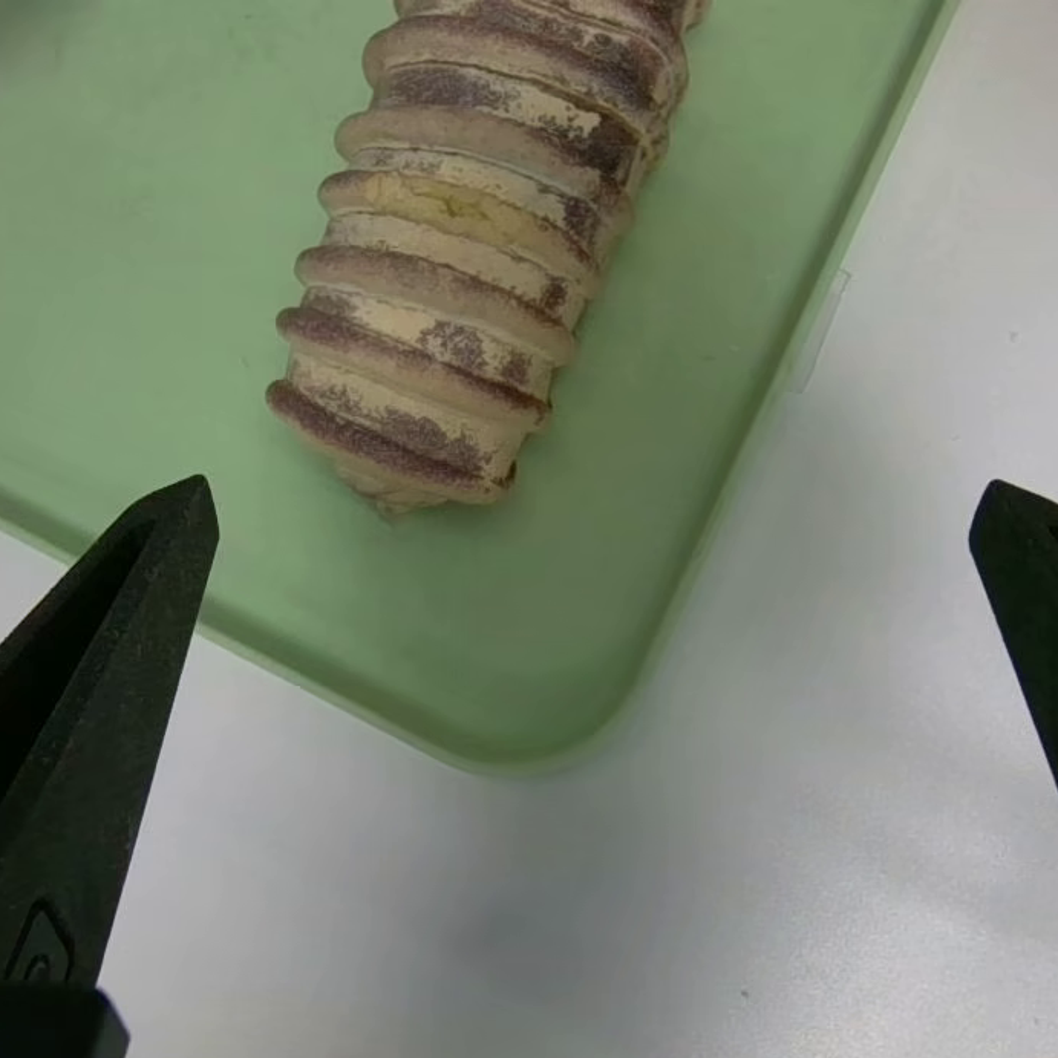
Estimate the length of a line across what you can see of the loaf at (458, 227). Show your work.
Real span ≈ 6.3 cm
Edges: (322, 184), (602, 274)
Apparent span = √((602 - 322)² + (274 - 184)²) = 294 px
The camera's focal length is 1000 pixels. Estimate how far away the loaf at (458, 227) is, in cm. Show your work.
Depth = focal length × real span / apparent span = 1000 × 6.3 / 294 = 21.4 cm
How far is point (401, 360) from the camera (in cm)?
20.2
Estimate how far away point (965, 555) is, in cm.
21.7
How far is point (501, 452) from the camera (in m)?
0.215
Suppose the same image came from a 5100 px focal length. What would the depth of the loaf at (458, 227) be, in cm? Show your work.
Depth = focal length × real span / apparent span = 5100 × 6.3 / 294 = 109.3 cm
